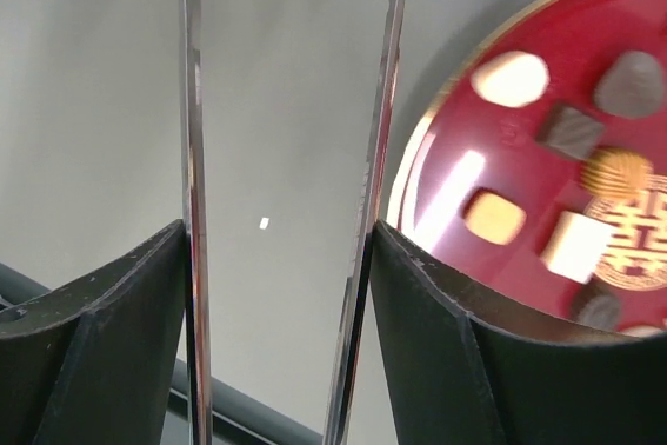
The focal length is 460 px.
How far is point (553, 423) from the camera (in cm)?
5.3
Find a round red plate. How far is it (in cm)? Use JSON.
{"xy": [474, 144], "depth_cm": 26.9}
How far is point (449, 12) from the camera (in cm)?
26.0
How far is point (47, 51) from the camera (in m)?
0.287
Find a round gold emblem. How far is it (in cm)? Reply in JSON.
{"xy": [634, 261], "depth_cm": 27.3}
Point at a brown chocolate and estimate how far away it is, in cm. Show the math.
Pixel: (628, 92)
Opposite edges: (629, 51), (629, 118)
Span in the image = 118 − 51 = 67 px
Actual span ≈ 3.5 cm
Depth = focal length × actual span ÷ span in the image = 460 × 3.5 ÷ 67 = 24.0 cm
